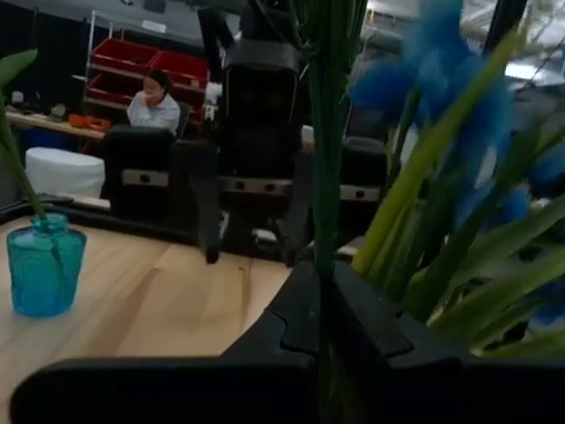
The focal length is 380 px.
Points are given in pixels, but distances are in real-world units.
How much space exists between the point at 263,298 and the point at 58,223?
10.62 inches

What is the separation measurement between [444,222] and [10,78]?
28.1 centimetres

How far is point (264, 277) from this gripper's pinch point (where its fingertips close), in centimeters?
50.4

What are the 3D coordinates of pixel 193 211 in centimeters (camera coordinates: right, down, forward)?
(-4.8, 0.0, 20.7)

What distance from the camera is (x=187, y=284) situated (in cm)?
52.7

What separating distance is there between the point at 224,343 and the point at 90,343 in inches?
5.15

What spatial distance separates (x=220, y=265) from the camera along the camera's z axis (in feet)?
2.020

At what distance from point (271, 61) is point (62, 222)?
0.296 m

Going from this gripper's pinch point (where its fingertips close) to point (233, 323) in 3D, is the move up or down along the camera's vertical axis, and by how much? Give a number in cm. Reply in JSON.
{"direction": "down", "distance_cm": 11.3}

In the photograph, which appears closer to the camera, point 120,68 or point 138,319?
point 138,319

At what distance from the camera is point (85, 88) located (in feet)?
10.996

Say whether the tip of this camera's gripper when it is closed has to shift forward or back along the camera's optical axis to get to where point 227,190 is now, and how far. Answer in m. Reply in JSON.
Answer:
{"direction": "forward", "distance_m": 0.138}

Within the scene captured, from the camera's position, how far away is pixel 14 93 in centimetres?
291.6

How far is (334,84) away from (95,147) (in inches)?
114.82

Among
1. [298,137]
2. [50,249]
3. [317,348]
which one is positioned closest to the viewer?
[317,348]

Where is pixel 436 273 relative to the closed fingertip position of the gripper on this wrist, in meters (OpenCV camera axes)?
(0.035, -0.001, 0.009)

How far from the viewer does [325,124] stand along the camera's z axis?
0.303 feet

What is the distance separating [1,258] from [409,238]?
1.786 feet

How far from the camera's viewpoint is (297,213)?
8.47 inches

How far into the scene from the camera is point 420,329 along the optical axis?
0.066 metres

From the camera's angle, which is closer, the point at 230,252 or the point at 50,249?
the point at 50,249

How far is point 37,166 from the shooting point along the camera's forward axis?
2225 mm

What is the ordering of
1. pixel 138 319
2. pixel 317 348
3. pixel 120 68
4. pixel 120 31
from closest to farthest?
pixel 317 348, pixel 138 319, pixel 120 68, pixel 120 31

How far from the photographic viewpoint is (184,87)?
11.391ft

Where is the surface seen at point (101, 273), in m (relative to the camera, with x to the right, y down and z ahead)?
(-0.239, 0.082, 0.507)

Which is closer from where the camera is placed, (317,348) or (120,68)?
(317,348)

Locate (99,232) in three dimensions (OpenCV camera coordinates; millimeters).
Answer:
(-306, 35, 643)
